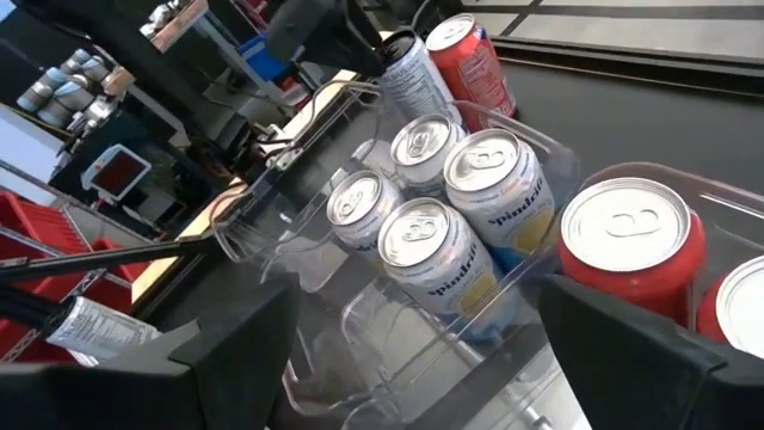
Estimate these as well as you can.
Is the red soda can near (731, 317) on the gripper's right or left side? Right
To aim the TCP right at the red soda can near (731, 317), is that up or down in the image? Down
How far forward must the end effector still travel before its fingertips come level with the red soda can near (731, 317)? 0.026 m
